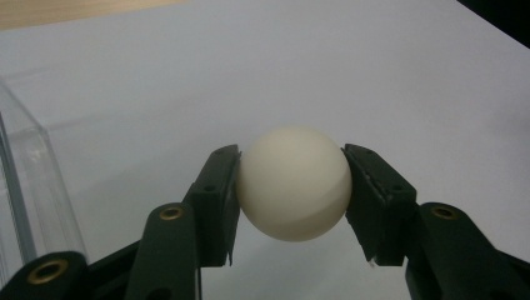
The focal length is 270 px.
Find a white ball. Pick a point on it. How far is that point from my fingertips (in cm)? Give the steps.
Where the fingertips would meet: at (288, 168), depth ~ 11.4 cm
White ball: at (293, 184), depth ~ 7.0 cm
Forward = object depth - fingertip depth = 7.0 - 11.4 = -4.4 cm
Right of the fingertips ~ -0.2 cm
Down from the fingertips ~ 0.1 cm
Total distance = sqrt(forward**2 + right**2 + down**2) = sqrt((-4.4)**2 + (-0.2)**2 + 0.1**2) = 4.4 cm
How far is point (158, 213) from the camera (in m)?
0.07
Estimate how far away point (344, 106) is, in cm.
26.8
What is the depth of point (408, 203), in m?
0.06
